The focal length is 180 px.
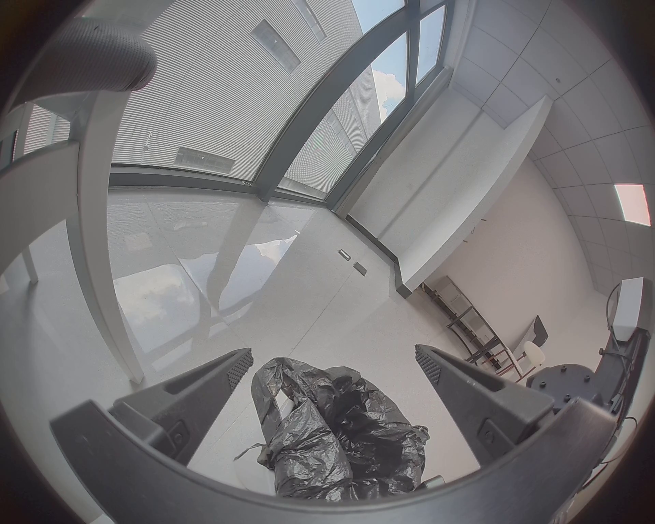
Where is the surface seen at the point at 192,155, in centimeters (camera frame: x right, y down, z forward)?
(-67.0, -53.5, 65.7)

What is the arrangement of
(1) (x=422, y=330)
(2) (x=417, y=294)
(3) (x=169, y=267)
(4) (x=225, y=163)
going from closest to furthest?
(3) (x=169, y=267) → (4) (x=225, y=163) → (1) (x=422, y=330) → (2) (x=417, y=294)

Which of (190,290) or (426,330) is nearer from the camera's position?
(190,290)

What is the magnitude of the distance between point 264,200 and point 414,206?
2.199 m

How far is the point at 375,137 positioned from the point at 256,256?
7.801 ft

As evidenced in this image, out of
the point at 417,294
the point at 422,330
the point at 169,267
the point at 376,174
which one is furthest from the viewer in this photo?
the point at 376,174

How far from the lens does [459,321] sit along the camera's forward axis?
2.364 meters

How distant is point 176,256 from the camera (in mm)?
433

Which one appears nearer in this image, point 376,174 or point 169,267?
point 169,267

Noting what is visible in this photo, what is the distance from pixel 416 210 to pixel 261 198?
2230 mm

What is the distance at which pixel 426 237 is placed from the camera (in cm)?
204.6

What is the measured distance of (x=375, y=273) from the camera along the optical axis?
1584 millimetres

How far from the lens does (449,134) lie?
6.401ft

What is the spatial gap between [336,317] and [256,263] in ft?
1.319

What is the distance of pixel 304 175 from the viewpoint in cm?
163.9

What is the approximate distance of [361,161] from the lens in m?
2.227

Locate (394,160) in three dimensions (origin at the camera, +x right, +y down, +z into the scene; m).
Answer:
(1.008, -1.542, 2.335)

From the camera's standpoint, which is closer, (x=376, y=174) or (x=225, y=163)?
(x=225, y=163)

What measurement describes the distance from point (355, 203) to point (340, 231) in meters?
0.973

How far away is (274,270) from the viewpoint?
2.346 ft

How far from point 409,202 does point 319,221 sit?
1.607 m

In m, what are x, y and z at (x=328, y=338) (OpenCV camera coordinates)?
(0.005, 0.276, 0.614)

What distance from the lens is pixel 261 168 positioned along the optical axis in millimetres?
1110
